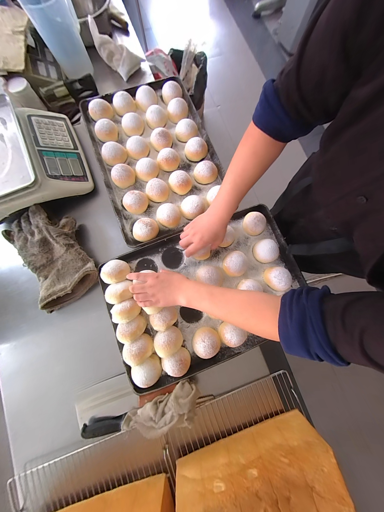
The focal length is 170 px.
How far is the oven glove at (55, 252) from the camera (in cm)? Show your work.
Opposite edges: (30, 207), (76, 300)
Actual span ≈ 31.3 cm
Span in pixels = √((76 − 30)² + (300 − 207)²) = 104 px
Distance from the camera = focal length × actual span / span in pixels = 170 × 31.3 / 104 = 51.2 cm
